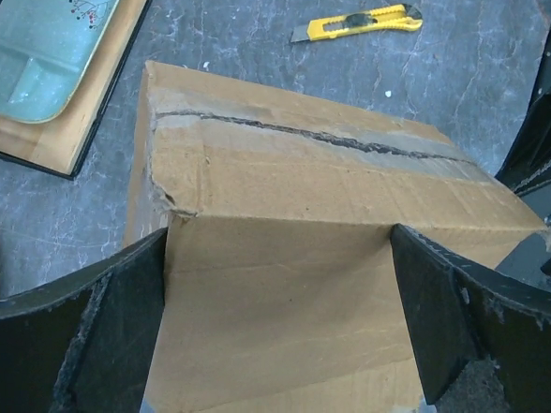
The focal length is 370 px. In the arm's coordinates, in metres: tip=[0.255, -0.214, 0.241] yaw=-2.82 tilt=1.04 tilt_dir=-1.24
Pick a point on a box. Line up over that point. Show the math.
Box: at (280, 188)
Spot straight below the gripper: (285, 235)
Error right in the image ≈ -0.001 m
Error up in the image ≈ 0.016 m
Image right, in the arm's axes = (cos(yaw), sin(yaw)) = (cos(-2.82), sin(-2.82)) = (-0.949, -0.316)
Image up, in the arm's axes = (-sin(yaw), cos(yaw)) = (0.316, -0.949)
Move = error right * image right + error up * image up = -0.001 * (-0.949, -0.316) + 0.016 * (0.316, -0.949) = (0.006, -0.015) m
Target = tip + move = (0.255, -0.214) + (0.006, -0.015) = (0.261, -0.229) m
Length of the move = sqrt(0.006^2 + (-0.015)^2) = 0.016 m
Lined up to begin with (within 0.02 m)? 0.016 < 0.02, so yes
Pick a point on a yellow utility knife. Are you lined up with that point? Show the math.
Yellow utility knife: at (401, 17)
Spot straight below the gripper: (285, 235)
Error right in the image ≈ 0.122 m
Error up in the image ≈ 0.248 m
Image right, in the arm's axes = (cos(yaw), sin(yaw)) = (cos(-2.82), sin(-2.82)) = (-0.949, -0.316)
Image up, in the arm's axes = (-sin(yaw), cos(yaw)) = (0.316, -0.949)
Move = error right * image right + error up * image up = 0.122 * (-0.949, -0.316) + 0.248 * (0.316, -0.949) = (-0.037, -0.274) m
Target = tip + move = (0.255, -0.214) + (-0.037, -0.274) = (0.218, -0.488) m
Length of the move = sqrt((-0.037)^2 + (-0.274)^2) = 0.276 m
Lined up (within 0.02 m)? 0.276 >= 0.02, so no
